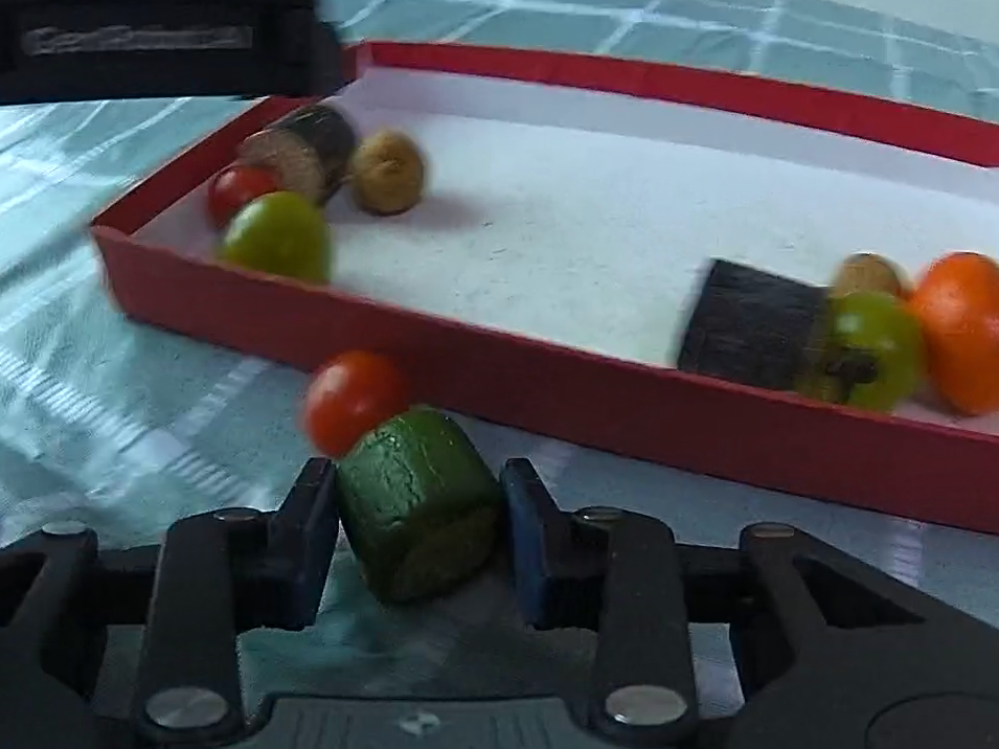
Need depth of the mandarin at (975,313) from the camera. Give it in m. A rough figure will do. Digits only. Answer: 0.16
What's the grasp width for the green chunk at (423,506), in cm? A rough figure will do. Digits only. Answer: 3
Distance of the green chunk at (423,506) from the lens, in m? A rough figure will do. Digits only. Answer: 0.12
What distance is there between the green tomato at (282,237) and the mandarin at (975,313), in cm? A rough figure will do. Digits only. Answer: 19
